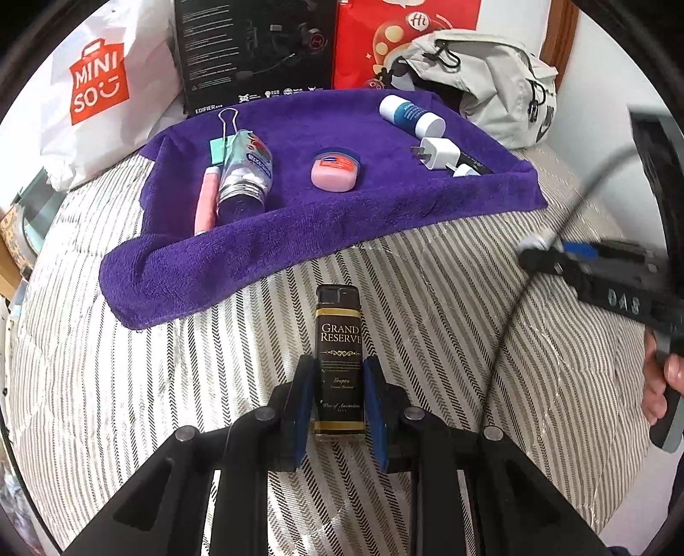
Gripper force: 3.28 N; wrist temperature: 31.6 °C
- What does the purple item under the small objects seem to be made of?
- Soft terry cloth fabric.
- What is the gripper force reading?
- The gripper force is 3.28 N.
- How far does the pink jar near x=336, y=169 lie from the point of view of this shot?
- 0.173m
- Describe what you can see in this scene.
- A black gripper is around a small black and gold package on a striped cloth surface. Behind it, a purple towel holds several small items, including a pink jar, a white charger and a blue-and-white tube. Bags and boxes stand at the back, and a hand holding another black device is visible on the right.
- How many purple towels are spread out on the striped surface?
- There is one purple towel.
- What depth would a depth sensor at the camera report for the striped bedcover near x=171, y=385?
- 0.115m
